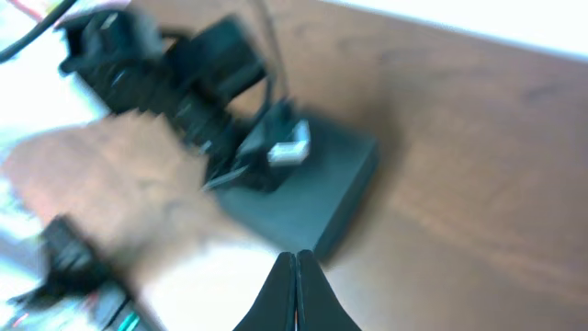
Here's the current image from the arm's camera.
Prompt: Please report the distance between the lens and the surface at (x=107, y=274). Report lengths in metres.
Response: The camera is 0.574 metres from the surface at (x=107, y=274).

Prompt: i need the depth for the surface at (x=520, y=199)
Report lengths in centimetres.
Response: Estimated at 41.4 centimetres.

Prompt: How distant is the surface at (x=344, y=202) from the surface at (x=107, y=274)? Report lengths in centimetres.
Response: Roughly 48.6 centimetres.

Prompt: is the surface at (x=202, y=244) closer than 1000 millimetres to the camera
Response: Yes.

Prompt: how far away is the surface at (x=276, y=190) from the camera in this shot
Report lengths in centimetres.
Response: Approximately 44.1 centimetres.

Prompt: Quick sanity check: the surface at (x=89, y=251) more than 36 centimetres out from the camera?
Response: Yes.

